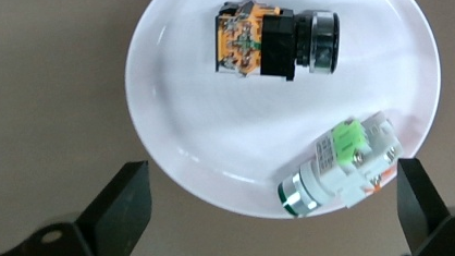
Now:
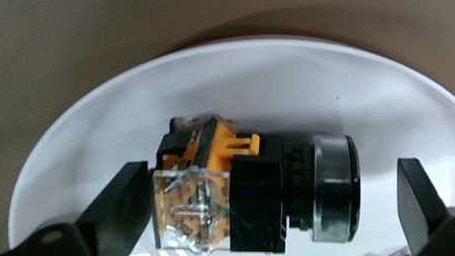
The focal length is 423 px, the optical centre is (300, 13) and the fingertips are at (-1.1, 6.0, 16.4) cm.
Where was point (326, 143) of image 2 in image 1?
[320, 16]
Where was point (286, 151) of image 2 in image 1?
[296, 20]
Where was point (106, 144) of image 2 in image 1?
[184, 19]
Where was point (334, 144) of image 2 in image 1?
[325, 17]
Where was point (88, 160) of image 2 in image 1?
[172, 31]
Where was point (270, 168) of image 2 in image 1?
[286, 20]
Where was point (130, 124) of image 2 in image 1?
[199, 6]
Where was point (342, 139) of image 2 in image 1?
[330, 14]
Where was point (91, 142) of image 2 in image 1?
[176, 16]
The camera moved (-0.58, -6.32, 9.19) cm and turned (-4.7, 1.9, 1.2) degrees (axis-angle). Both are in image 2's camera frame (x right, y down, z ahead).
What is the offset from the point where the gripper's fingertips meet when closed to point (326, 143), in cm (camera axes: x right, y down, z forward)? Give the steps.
Match in image 1: (320, 16)
Lens distortion: small
Without the rotation = (320, 16) rotated by (4.7, -1.9, -1.2) degrees = (306, -19)
Disparity in y = -19 - 143 = -162 px
Pixels from centre = -19 - 13 = -32 px
Depth = (focal length * move down - pixels from centre * move ahead) / disparity = (423 * (-6.32) - (-32) * 9.19) / (-162) = (-2673.36 - (-294.08)) / (-162) = -2379.28 / (-162) = 14.7 cm
Right of the camera = (x - centre x) * depth / focal length = (326 - 300) * 14.7 / 423 = 0.9 cm
Down from the camera = (y - centre y) * depth / focal length = (143 - 13) * 14.7 / 423 = 4.5 cm
Offset = (right, down, depth) - fingertips = (0.9, 4.5, 14.7) - (-1.1, 6.0, 16.4) = (2.0, -1.5, -1.7) cm
Between the fingers? maybe
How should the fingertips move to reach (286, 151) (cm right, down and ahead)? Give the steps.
Match in image 1: (296, 20)
Lens distortion: small
Without the rotation = (296, 20) rotated by (4.7, -1.9, -1.2) degrees = (282, -15)
Disparity in y = -15 - 151 = -166 px
Pixels from centre = -15 - 13 = -28 px
Depth = (focal length * move down - pixels from centre * move ahead) / disparity = (423 * (-6.32) - (-28) * 9.19) / (-166) = (-2673.36 - (-257.32)) / (-166) = -2416.04 / (-166) = 14.6 cm
Right of the camera = (x - centre x) * depth / focal length = (286 - 300) * 14.6 / 423 = -0.5 cm
Down from the camera = (y - centre y) * depth / focal length = (151 - 13) * 14.6 / 423 = 4.8 cm
Offset = (right, down, depth) - fingertips = (-0.5, 4.8, 14.6) - (-1.1, 6.0, 16.4) = (0.6, -1.2, -1.8) cm
Between the fingers? maybe
